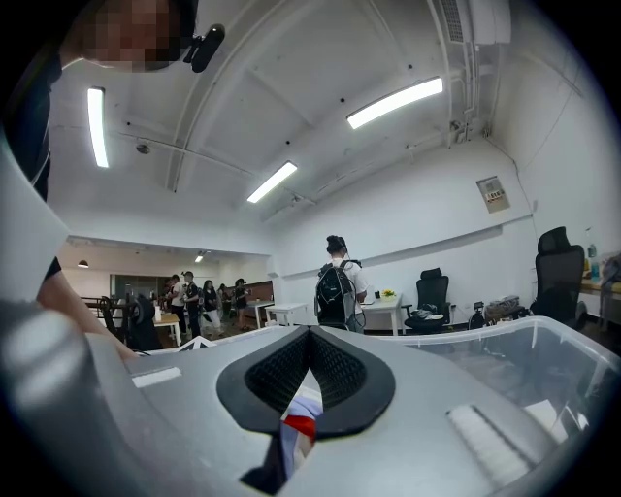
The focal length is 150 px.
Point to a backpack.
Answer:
(337, 281)

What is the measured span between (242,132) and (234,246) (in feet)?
8.219

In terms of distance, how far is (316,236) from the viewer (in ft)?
11.147

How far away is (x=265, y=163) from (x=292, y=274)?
2679mm

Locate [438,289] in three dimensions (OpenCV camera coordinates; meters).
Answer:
(1.777, 0.540, 1.628)

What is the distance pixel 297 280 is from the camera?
149.24 inches

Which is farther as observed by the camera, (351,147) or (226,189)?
(226,189)

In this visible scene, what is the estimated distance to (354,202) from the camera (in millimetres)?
2838

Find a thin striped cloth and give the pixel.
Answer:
[295, 420]

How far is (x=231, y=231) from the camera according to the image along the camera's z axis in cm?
339.9

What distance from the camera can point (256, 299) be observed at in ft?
16.306

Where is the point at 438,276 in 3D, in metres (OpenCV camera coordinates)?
(1.836, 0.362, 1.705)

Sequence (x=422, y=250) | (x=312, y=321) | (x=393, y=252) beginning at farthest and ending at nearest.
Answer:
(x=312, y=321) > (x=393, y=252) > (x=422, y=250)

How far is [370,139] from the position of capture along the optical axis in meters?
2.011

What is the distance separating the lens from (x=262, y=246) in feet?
13.091

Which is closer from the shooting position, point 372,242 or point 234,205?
point 372,242

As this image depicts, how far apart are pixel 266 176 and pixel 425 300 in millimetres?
3543

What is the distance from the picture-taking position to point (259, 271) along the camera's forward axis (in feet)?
16.819

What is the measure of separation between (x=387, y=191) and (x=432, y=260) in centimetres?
143.1
